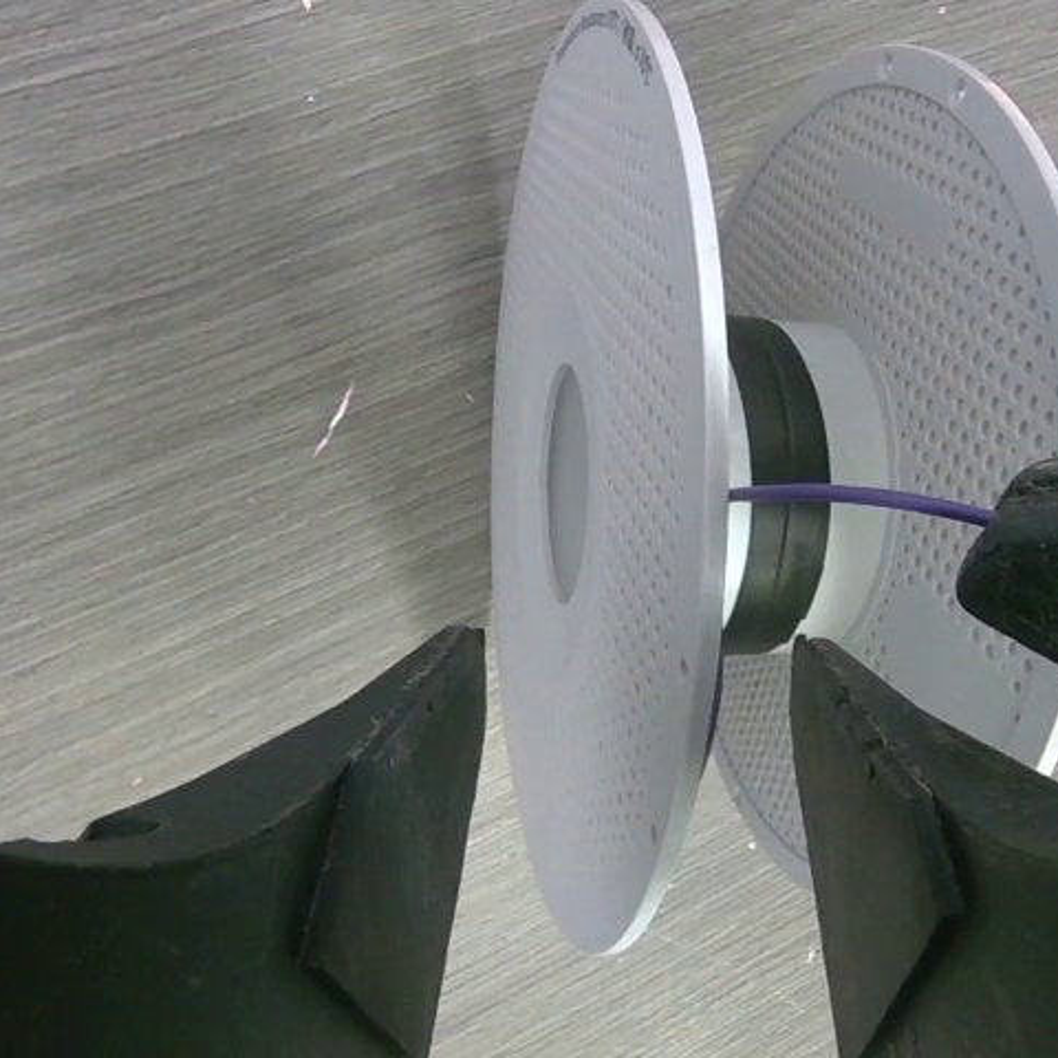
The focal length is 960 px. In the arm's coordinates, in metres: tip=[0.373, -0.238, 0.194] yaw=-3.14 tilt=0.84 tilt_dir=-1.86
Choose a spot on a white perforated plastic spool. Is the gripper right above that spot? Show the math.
White perforated plastic spool: pixel (900, 225)
Where the gripper would land: (634, 648)
Error right in the image ≈ 0.061 m
Error up in the image ≈ 0.075 m
Image right, in the arm's axes = (cos(yaw), sin(yaw)) = (cos(-3.14), sin(-3.14)) = (-1.000, -0.002)
Image up, in the arm's axes = (-sin(yaw), cos(yaw)) = (0.002, -1.000)
Move = error right × image right + error up × image up = 0.061 × (-1.000, -0.002) + 0.075 × (0.002, -1.000) = (-0.061, -0.075) m
Target = tip + move = (0.373, -0.238) + (-0.061, -0.075) = (0.312, -0.313) m
Length of the move = √((-0.061)² + (-0.075)²) = 0.097 m
Lined up (within 0.02 m)? 0.097 ≥ 0.02, so no
